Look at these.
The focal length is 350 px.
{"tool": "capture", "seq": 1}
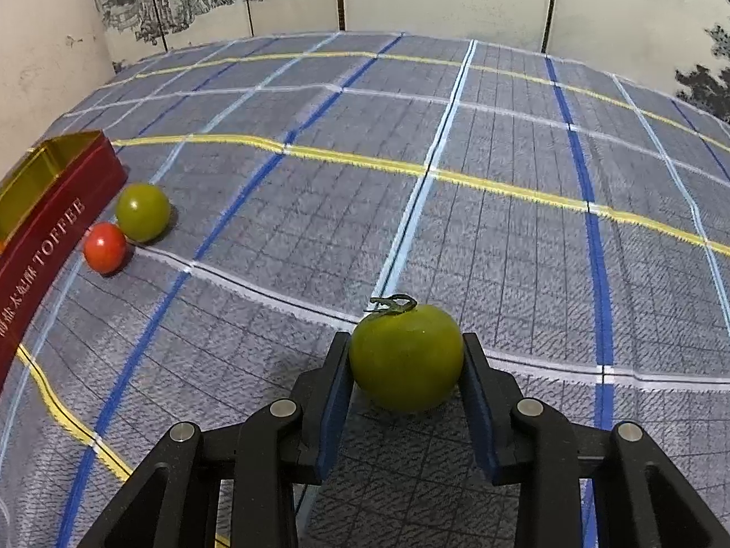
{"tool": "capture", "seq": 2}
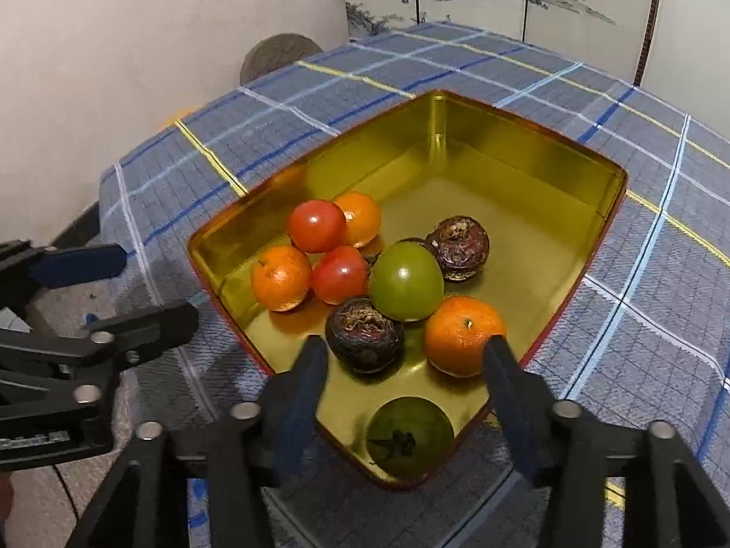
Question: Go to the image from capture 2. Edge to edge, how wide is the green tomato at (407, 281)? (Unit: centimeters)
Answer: 3.5

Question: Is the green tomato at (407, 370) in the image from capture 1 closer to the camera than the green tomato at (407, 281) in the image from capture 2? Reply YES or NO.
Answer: YES

